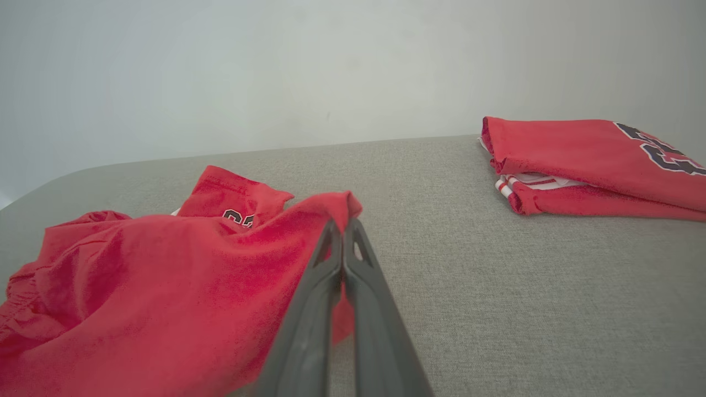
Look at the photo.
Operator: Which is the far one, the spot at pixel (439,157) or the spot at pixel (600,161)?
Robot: The spot at pixel (439,157).
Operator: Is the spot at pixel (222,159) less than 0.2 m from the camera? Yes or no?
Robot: No.
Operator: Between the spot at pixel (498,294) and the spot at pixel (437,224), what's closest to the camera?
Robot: The spot at pixel (498,294).
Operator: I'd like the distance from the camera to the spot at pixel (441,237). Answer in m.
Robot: 0.236 m.
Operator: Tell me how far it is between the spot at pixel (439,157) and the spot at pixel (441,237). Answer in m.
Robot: 0.156 m.
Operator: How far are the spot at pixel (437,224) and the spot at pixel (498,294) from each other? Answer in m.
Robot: 0.080 m.
